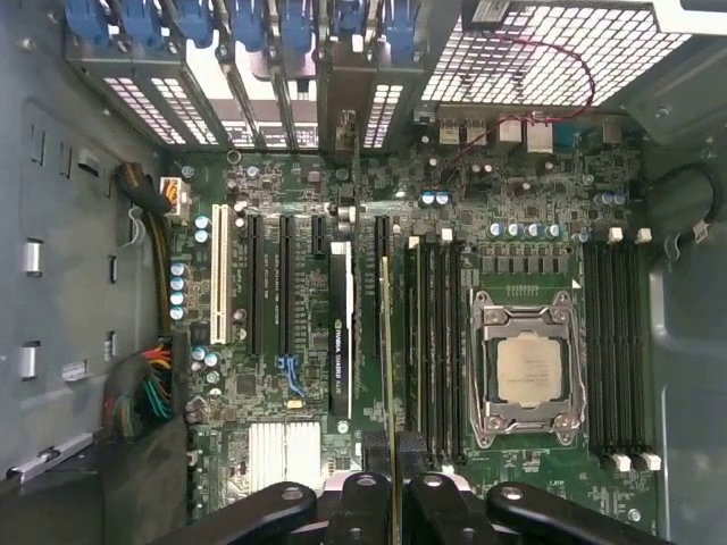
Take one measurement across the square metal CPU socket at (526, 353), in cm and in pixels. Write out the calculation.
Physical size ≈ 8.2 cm
Endpoints: (526, 307), (526, 432)
Size in pixels = 432 − 307 = 125 px
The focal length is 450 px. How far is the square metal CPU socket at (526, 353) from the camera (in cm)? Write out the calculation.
Depth = focal length × physical size / size in pixels = 450 × 8.2 / 125 = 29.5 cm
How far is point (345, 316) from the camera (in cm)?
22.3
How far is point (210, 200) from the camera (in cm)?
29.0
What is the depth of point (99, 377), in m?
0.213
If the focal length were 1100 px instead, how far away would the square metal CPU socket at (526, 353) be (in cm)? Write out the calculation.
Depth = focal length × physical size / size in pixels = 1100 × 8.2 / 125 = 72.2 cm
